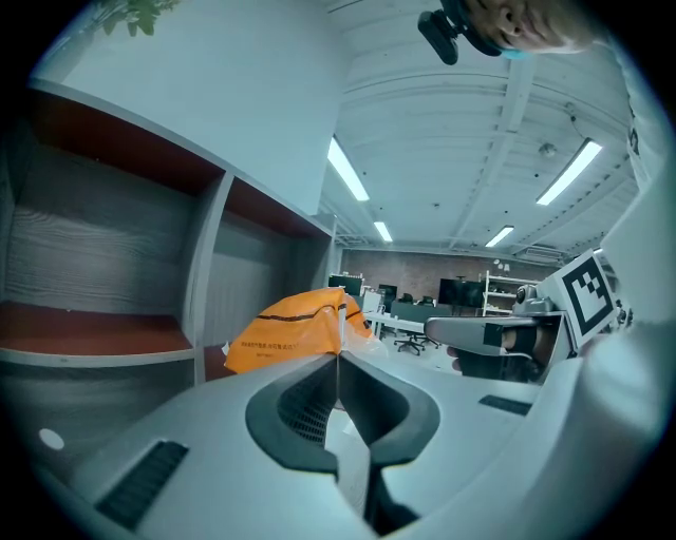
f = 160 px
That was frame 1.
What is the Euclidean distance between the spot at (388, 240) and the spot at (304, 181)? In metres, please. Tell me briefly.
4.35 m or so.
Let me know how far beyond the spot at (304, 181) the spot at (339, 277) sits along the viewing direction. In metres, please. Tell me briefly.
I'd say 2.34 m.
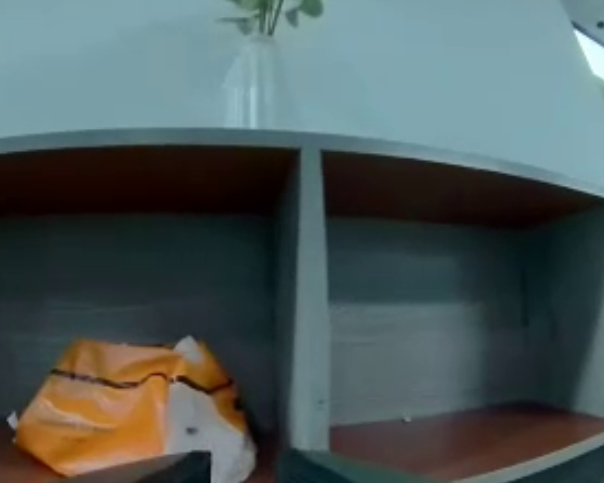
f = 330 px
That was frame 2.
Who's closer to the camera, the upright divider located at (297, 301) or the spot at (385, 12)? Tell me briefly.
The upright divider located at (297, 301) is closer.
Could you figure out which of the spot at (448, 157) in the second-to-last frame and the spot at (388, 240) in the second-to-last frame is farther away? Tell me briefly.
The farther one is the spot at (388, 240) in the second-to-last frame.
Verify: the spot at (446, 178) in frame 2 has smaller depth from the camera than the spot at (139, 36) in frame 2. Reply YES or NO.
YES
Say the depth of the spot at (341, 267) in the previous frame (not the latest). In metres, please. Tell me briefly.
I'd estimate 5.37 m.
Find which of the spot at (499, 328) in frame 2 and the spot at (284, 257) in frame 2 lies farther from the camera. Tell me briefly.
Farther: the spot at (499, 328) in frame 2
